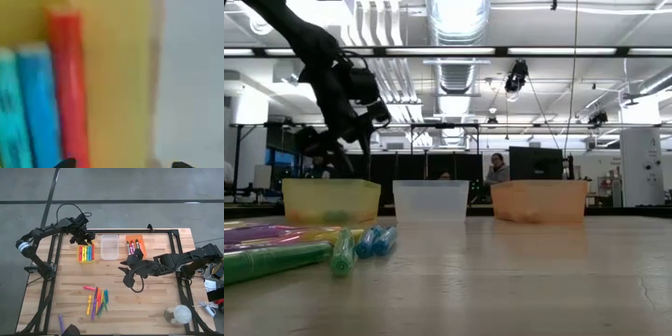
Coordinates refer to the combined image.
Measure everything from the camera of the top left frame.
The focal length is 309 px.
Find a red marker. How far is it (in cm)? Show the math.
Location: (69, 89)
Opposite edges: (58, 105), (86, 103)
Size in the image = √((86 - 58)² + (105 - 103)²) = 28 px
Actual size ≈ 1.6 cm
Depth = focal length · actual size / size in the image = 309 · 1.6 / 28 = 17.7 cm
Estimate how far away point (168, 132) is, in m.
0.24
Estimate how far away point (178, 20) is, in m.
0.20
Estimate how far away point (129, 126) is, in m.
0.22
